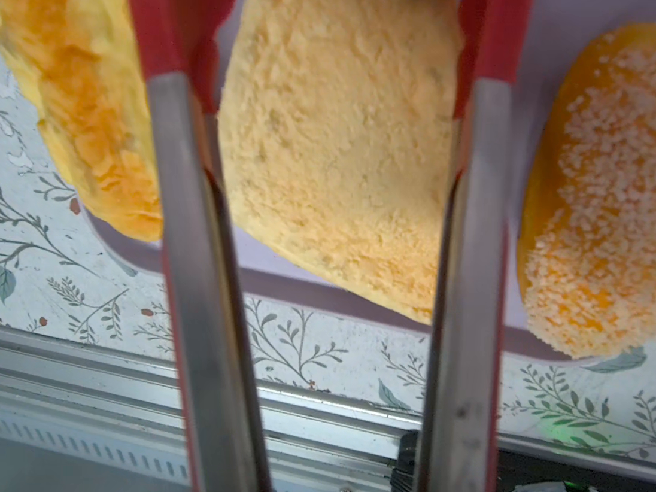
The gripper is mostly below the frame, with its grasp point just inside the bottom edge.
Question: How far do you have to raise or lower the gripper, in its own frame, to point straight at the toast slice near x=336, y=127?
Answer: 0.062 m up.

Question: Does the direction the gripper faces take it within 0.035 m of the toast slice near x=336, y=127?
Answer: No.

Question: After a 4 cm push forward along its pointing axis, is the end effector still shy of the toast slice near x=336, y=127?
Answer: Yes.

